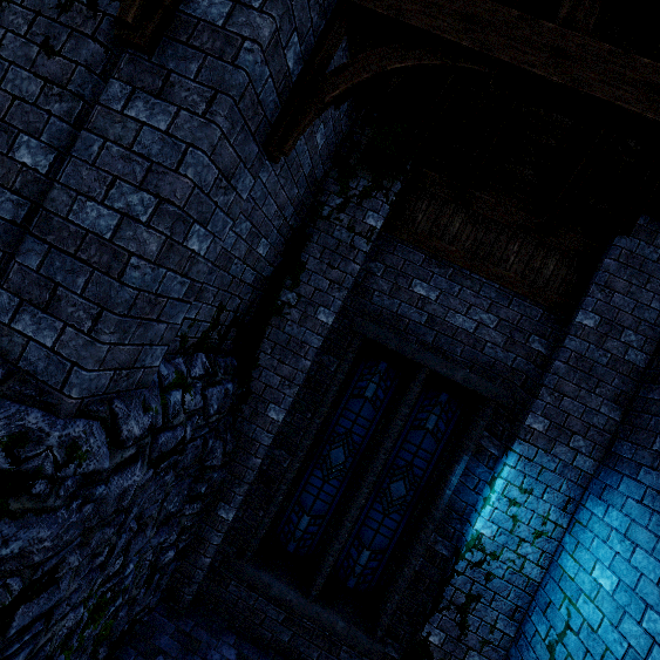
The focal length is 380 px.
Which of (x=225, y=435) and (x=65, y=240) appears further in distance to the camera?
(x=225, y=435)

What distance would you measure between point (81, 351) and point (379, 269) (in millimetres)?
3957

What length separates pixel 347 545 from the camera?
559 centimetres

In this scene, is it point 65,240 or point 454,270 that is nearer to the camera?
point 65,240

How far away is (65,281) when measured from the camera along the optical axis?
90.6 inches

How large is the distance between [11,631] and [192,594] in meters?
3.45

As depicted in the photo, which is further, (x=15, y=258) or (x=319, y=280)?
(x=319, y=280)

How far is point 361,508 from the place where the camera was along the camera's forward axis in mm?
5443

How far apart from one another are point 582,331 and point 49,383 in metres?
5.54

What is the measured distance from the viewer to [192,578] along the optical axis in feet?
16.9

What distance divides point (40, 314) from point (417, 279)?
4.32 m

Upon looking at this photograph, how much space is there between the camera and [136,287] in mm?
2296

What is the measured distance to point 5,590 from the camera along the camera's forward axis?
82.8 inches

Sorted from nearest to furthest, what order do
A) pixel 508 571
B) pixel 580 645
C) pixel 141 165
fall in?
1. pixel 141 165
2. pixel 580 645
3. pixel 508 571

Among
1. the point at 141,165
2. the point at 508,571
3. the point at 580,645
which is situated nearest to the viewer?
the point at 141,165

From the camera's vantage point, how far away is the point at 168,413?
11.0 ft

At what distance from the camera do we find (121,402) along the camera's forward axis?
2.67 meters

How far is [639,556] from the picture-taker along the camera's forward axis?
3.74 m

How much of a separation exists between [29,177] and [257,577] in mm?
5262

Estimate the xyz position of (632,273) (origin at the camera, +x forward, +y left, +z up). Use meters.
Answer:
(4.77, -3.89, 0.73)

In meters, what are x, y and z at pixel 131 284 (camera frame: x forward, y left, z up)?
(2.26, 1.19, 0.28)

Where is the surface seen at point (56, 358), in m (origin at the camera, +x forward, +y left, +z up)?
(2.28, 1.64, -0.17)

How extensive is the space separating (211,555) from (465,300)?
493 centimetres
